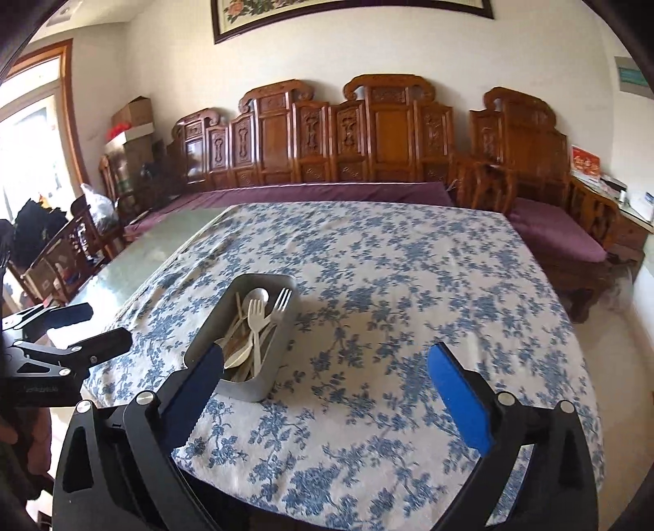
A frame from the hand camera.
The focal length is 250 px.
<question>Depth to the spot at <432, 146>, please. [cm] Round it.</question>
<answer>115 cm.</answer>
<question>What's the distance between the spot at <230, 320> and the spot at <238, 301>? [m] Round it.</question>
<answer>0.04 m.</answer>
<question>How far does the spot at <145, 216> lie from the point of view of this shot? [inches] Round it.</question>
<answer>56 in.</answer>
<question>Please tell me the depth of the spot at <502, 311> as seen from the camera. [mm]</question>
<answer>364 mm.</answer>
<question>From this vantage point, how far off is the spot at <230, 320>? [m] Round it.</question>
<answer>0.41 m.</answer>
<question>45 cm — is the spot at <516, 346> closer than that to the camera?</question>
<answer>Yes.</answer>
